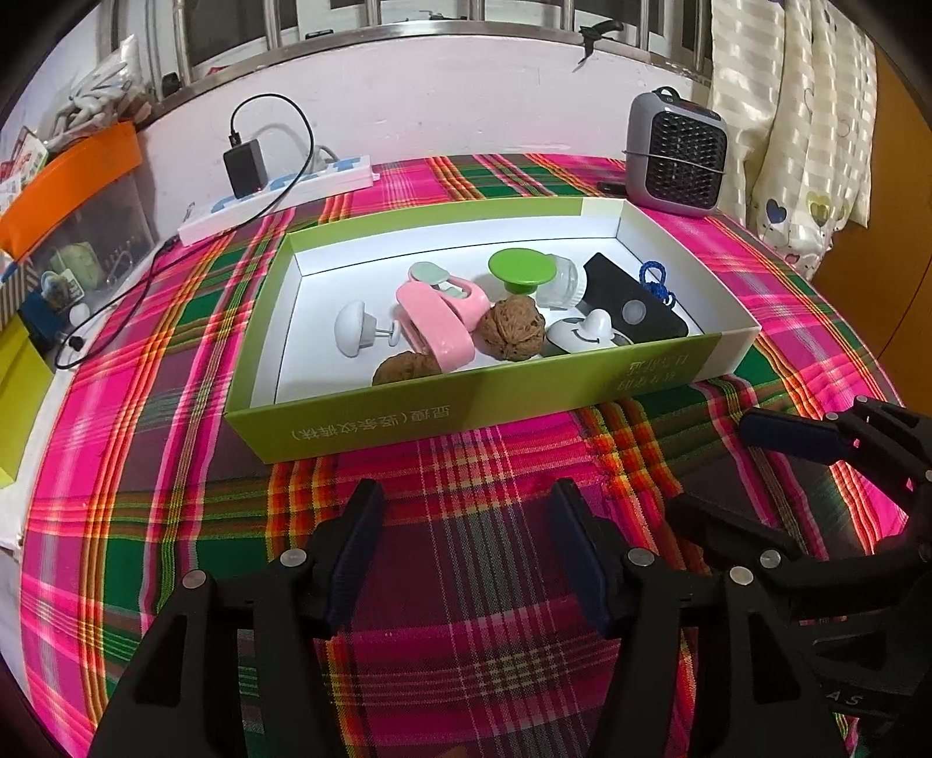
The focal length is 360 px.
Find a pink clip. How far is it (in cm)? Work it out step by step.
Location: (431, 327)
Edges: (410, 343), (452, 310)
Size in pixels = √((452 - 410)² + (343 - 310)²) = 53 px
Real size ≈ 2.3 cm
Depth = focal length × real size / size in pixels = 360 × 2.3 / 53 = 15.6 cm
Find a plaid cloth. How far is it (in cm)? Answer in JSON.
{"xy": [470, 646], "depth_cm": 9.2}
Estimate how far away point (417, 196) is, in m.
0.315
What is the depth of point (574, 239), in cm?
23.8
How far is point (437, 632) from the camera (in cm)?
9.5
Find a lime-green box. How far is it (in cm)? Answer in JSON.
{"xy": [500, 393], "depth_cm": 12.4}
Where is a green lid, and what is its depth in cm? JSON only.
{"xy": [522, 269], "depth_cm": 16.1}
